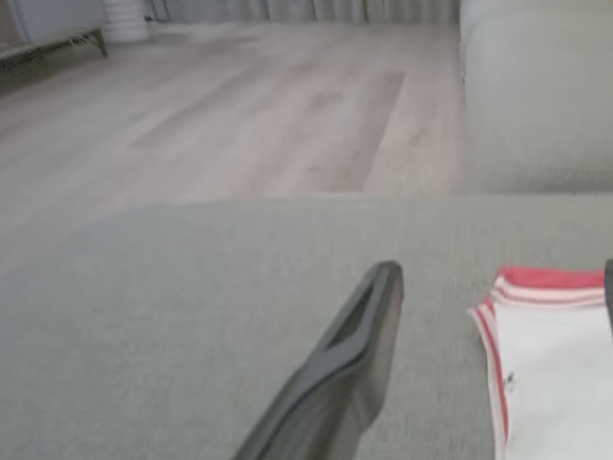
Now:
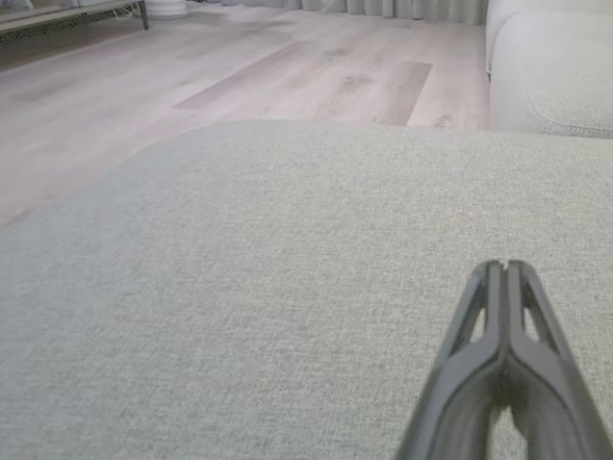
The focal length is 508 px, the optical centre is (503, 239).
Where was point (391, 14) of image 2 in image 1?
[362, 18]
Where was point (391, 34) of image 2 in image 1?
[363, 42]
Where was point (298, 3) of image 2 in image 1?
[264, 15]
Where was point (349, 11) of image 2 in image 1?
[318, 20]
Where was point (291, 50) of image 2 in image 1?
[257, 68]
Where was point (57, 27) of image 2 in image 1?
[11, 63]
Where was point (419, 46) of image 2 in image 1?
[392, 52]
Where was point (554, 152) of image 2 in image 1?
[522, 245]
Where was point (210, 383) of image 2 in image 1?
out of view
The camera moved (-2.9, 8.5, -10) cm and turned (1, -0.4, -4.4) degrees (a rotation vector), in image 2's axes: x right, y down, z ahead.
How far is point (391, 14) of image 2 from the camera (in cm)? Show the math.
Match in image 1: (362, 18)
Lens distortion: small
Without the rotation = (362, 18) rotated by (-1, 0.4, 4.4) degrees = (384, 19)
Disparity in x = 384 - 391 = -7 px, too small to triangulate
Depth by eye ≈ 362.7 cm
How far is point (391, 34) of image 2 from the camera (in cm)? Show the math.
Match in image 1: (363, 42)
Lens distortion: small
Without the rotation = (363, 42) rotated by (-1, 0.4, 4.4) degrees = (383, 43)
Disparity in y = 43 - 34 = 9 px, too small to triangulate
Depth by eye ≈ 296.0 cm
